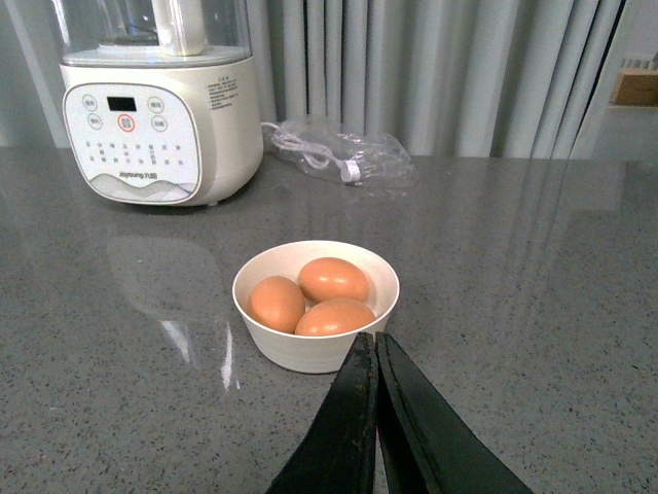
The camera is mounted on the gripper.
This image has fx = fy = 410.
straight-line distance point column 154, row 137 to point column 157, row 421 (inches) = 12
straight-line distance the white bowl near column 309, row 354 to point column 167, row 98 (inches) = 12
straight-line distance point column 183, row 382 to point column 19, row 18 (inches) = 27
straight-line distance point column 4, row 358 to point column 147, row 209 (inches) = 10
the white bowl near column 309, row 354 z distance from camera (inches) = 10
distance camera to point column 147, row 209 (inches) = 20
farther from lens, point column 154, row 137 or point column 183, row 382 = point column 154, row 137
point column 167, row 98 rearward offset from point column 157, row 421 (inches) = 6
